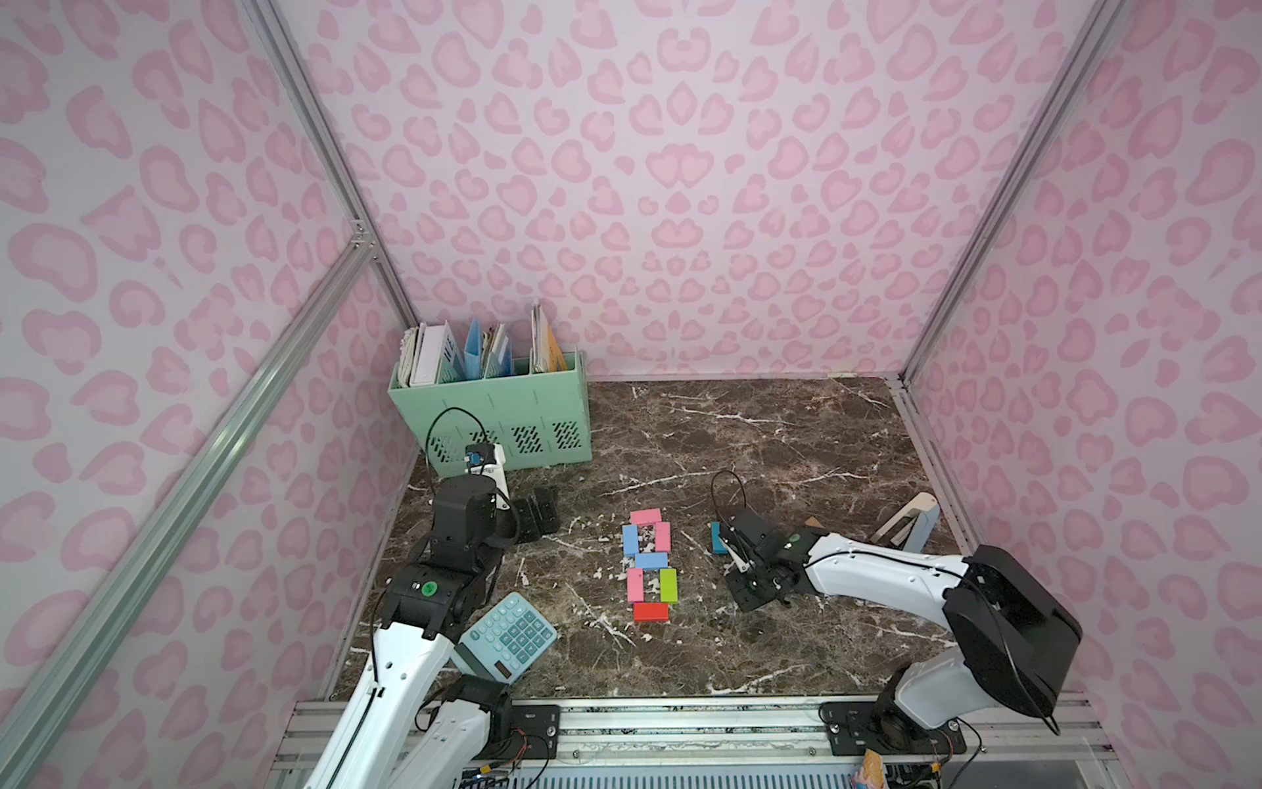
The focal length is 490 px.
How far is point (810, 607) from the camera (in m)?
0.875
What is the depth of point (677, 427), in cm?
114.2
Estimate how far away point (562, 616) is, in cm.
86.8
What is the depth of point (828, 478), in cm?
105.0
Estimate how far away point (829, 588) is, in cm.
60.3
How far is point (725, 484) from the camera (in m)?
1.042
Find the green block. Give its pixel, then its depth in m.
(668, 578), 0.903 m
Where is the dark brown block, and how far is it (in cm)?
(737, 513), 72.4 cm
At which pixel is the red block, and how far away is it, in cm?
(647, 611), 86.7 cm
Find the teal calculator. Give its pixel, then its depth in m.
(506, 642), 0.820 m
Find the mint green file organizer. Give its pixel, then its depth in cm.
(540, 417), 95.4 cm
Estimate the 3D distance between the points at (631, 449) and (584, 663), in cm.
44.7
